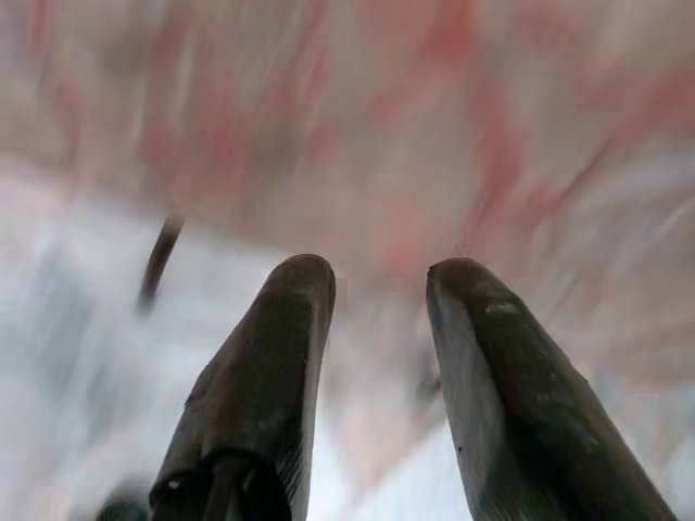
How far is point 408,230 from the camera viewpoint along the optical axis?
33.2 centimetres

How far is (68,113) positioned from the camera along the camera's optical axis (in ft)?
0.99

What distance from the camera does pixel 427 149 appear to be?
0.812 ft

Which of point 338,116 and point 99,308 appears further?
point 99,308

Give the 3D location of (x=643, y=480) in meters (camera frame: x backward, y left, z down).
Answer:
(-0.062, -0.043, 0.033)

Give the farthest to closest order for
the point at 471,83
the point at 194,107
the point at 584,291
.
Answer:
the point at 584,291 > the point at 194,107 > the point at 471,83

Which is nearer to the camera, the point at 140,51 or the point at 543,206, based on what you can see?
the point at 140,51

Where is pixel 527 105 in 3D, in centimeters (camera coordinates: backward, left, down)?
(-20.6, -8.6, -6.9)

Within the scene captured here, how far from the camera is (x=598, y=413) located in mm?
64

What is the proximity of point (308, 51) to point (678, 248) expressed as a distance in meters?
0.26

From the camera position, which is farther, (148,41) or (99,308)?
(99,308)

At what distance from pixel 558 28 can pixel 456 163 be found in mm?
91

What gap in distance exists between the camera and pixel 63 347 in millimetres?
599

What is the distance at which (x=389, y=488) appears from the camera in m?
0.68

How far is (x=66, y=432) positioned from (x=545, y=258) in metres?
0.62

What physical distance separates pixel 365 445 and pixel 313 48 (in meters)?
0.63

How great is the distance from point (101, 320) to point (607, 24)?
26.26 inches

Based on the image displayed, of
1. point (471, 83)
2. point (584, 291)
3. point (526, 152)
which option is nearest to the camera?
point (471, 83)

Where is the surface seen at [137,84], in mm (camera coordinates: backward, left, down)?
(-257, 122, -99)

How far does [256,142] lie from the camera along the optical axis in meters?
0.28

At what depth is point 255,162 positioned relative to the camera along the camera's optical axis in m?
0.30

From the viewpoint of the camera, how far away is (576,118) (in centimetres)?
20.6

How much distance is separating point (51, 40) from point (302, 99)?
5.63 inches
